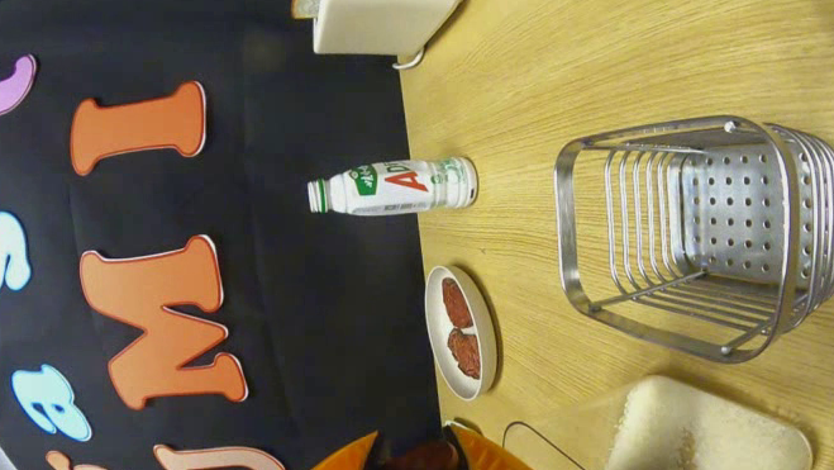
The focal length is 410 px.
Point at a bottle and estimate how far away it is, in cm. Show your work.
Position in the image: (409, 185)
Edge pixels: (307, 193), (476, 181)
Size in the image = sqrt((476 - 307)^2 + (193 - 181)^2) = 169 px
Actual size ≈ 17.4 cm
Distance from the camera = focal length * actual size / size in the image = 410 * 17.4 / 169 = 42.2 cm
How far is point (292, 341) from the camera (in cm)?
75.8
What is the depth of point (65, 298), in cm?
60.4
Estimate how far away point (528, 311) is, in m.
0.388
